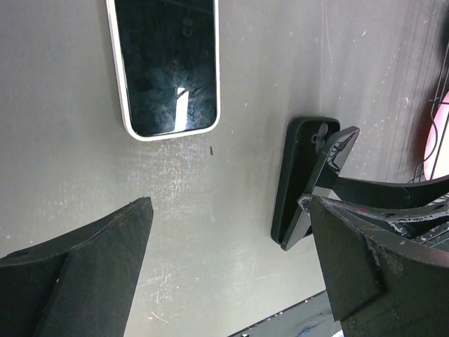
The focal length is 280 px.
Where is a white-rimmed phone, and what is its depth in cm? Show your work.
Position in the image: (168, 67)
Edges: (116, 70), (219, 69)
Size in the image = √((219 - 116)² + (70 - 69)²) = 103 px
Actual size ≈ 7.6 cm
Distance from the camera = focal length × actual size / size in the image = 280 × 7.6 / 103 = 20.7 cm
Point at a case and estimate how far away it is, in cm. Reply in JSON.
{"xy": [294, 175], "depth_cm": 29.9}
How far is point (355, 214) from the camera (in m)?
0.230
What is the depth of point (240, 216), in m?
0.289
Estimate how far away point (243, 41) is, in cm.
23.1
